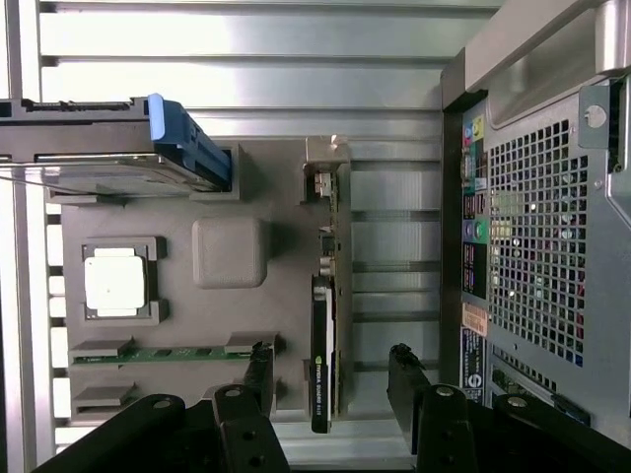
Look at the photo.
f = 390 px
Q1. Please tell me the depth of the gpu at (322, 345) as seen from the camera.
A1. ~22.4 cm

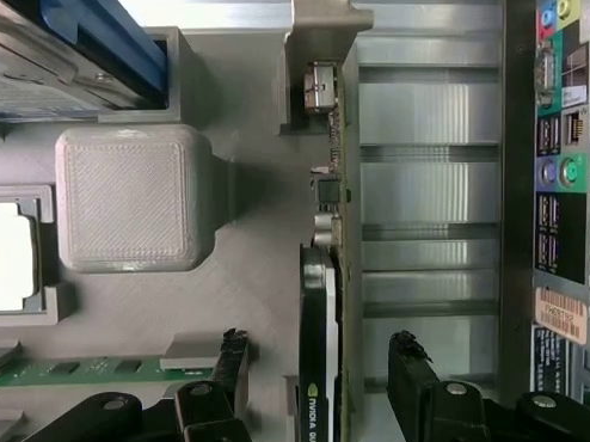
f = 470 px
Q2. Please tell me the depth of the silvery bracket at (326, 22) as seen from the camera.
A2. ~10.8 cm

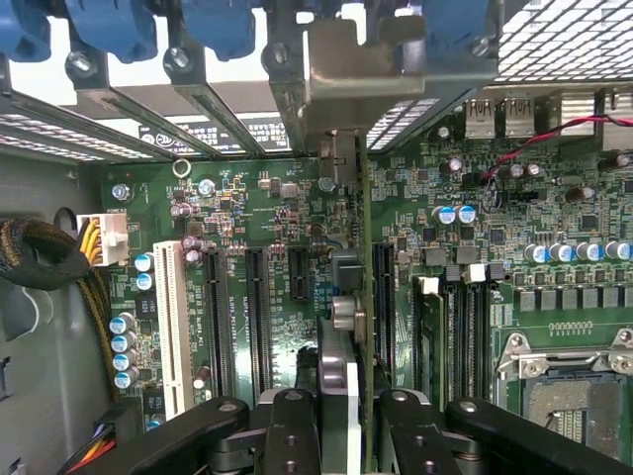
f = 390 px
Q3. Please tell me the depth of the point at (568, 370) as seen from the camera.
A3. ~19.5 cm

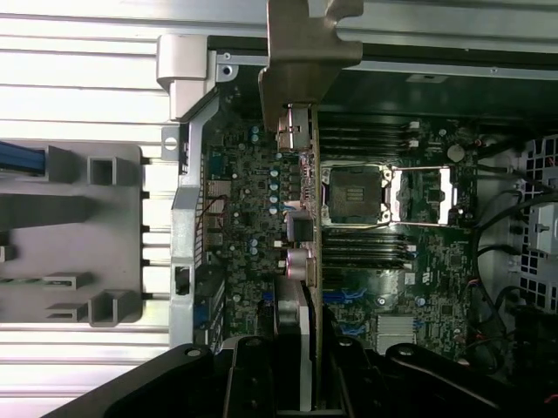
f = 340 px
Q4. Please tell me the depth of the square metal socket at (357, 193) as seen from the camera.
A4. ~38.6 cm

